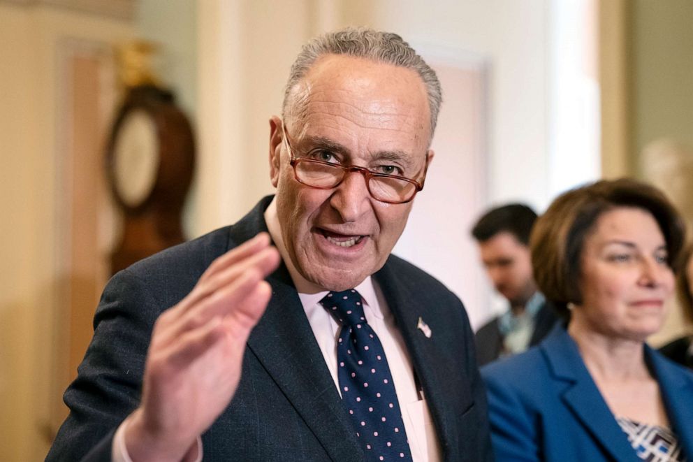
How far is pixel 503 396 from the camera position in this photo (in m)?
2.04

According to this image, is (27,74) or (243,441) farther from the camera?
(27,74)

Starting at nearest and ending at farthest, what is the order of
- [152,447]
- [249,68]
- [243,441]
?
[152,447]
[243,441]
[249,68]

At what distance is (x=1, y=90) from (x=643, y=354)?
4212mm

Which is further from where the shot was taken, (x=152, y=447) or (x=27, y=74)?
(x=27, y=74)

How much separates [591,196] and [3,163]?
12.9 feet

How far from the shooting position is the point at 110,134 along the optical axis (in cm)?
488

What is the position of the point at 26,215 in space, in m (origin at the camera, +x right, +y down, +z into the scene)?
(-2.06, -0.10, 5.03)

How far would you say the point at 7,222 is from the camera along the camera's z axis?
4.95 metres

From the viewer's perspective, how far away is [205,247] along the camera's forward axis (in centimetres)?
146

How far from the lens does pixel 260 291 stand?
919 mm

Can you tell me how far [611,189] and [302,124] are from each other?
3.99 feet

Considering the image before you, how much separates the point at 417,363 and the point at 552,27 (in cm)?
414

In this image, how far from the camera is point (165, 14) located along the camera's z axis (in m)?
4.48

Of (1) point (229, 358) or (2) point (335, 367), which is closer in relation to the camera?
(1) point (229, 358)

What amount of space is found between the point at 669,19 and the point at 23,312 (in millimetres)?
4113

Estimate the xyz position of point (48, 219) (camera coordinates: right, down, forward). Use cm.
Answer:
(-192, -8, 503)

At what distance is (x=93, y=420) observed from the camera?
1.15 metres

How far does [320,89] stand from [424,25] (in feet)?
10.8

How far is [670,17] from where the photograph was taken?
383 centimetres

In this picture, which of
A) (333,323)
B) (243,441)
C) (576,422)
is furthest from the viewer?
(576,422)

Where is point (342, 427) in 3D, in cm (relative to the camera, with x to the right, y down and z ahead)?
(-1, 33, 133)

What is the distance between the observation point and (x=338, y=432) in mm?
1326
